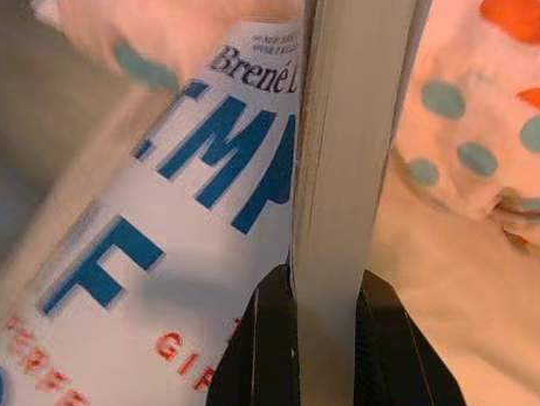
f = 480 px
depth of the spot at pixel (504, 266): 10.3 in
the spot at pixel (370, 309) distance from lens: 3.2 in
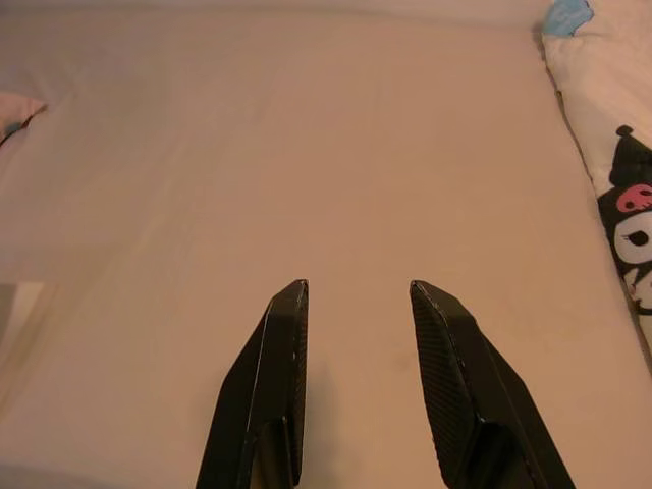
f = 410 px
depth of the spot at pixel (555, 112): 23.8 in
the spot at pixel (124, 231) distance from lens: 19.6 in
